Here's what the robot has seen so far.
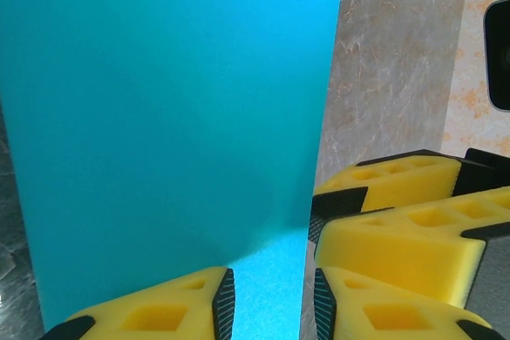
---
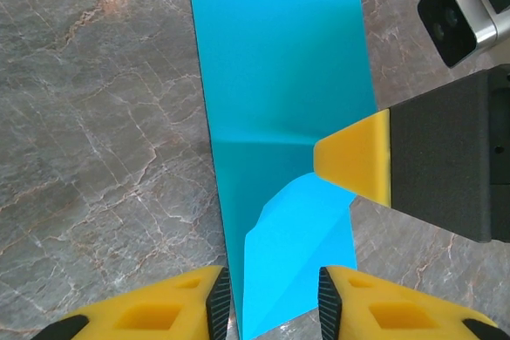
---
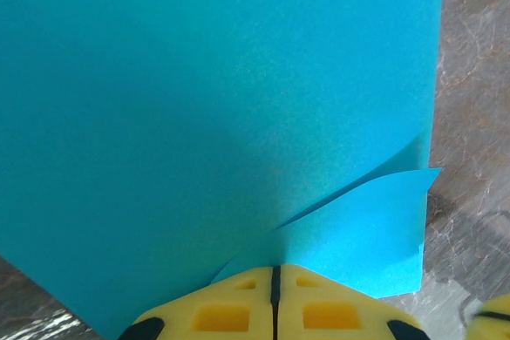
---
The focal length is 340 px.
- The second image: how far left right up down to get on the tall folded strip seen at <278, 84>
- Right 0.1 inches and up 0.9 inches
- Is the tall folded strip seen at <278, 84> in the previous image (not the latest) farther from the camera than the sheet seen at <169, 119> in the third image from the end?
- Yes
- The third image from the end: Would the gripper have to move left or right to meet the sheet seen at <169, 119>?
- Left
